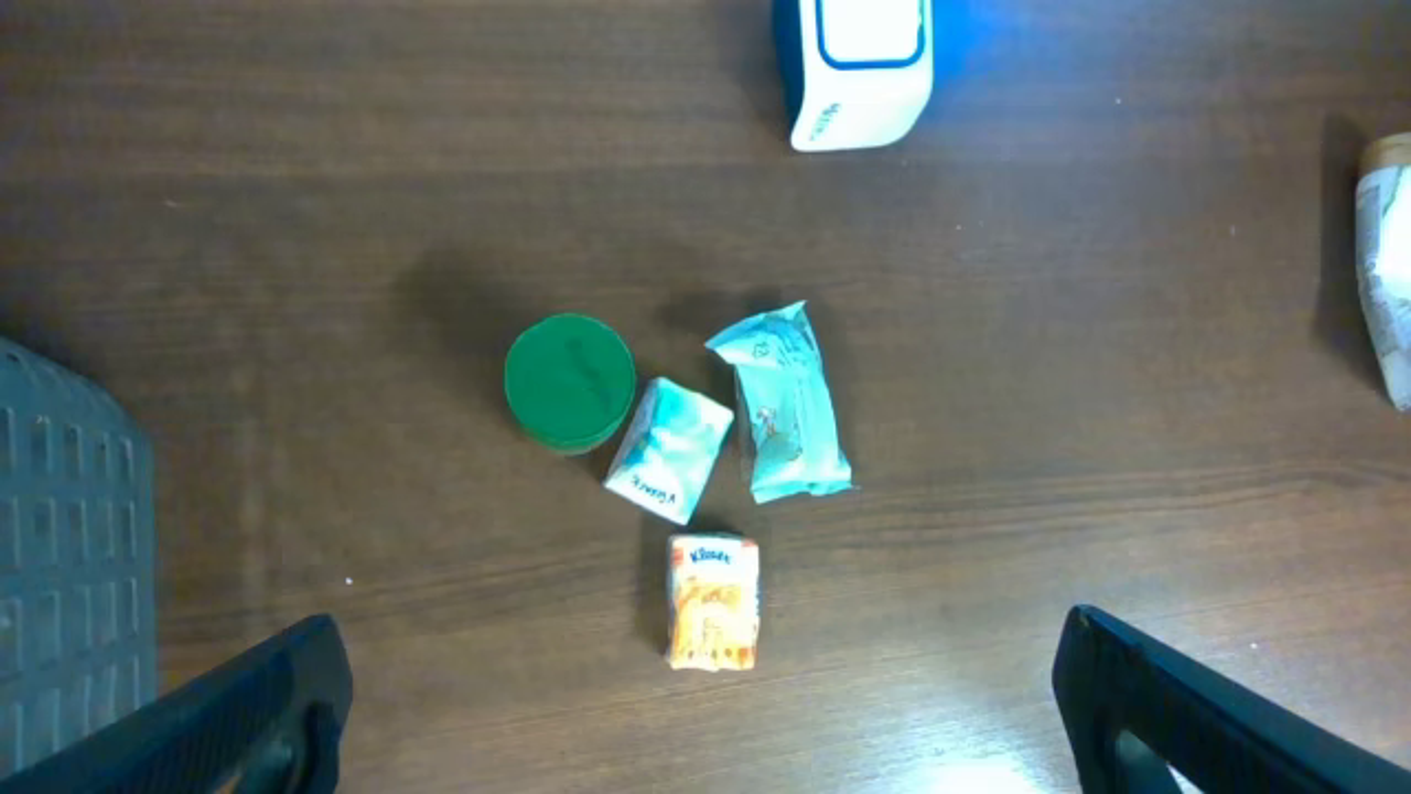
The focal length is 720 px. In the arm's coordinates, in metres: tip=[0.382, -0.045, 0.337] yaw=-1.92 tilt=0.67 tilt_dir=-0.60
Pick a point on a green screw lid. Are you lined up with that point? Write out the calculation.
Green screw lid: pixel (569, 373)
Spot straight below the gripper: (597, 562)
Error right in the image ≈ -0.020 m
Error up in the image ≈ 0.096 m
Image right, in the arm's axes = (cos(yaw), sin(yaw)) = (cos(-1.92), sin(-1.92)) = (-0.342, -0.940)
Image up, in the arm's axes = (-sin(yaw), cos(yaw)) = (0.940, -0.342)
Move = error right × image right + error up × image up = -0.020 × (-0.342, -0.940) + 0.096 × (0.940, -0.342) = (0.097, -0.014) m
Goal = tip + move = (0.382, -0.045) + (0.097, -0.014) = (0.479, -0.059) m
Distance to move = √(0.097² + (-0.014)²) = 0.098 m
Lined up (within 0.02 m)? 0.098 ≥ 0.02, so no
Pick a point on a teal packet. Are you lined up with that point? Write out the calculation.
Teal packet: pixel (766, 345)
Spot straight below the gripper: (597, 562)
Error right in the image ≈ 0.091 m
Error up in the image ≈ 0.126 m
Image right, in the arm's axes = (cos(yaw), sin(yaw)) = (cos(-1.92), sin(-1.92)) = (-0.342, -0.940)
Image up, in the arm's axes = (-sin(yaw), cos(yaw)) = (0.940, -0.342)
Move = error right × image right + error up × image up = 0.091 × (-0.342, -0.940) + 0.126 × (0.940, -0.342) = (0.087, -0.129) m
Goal = tip + move = (0.382, -0.045) + (0.087, -0.129) = (0.469, -0.174) m
Distance to move = √(0.087² + (-0.129)²) = 0.156 m
Lined up (within 0.02 m)? 0.156 ≥ 0.02, so no
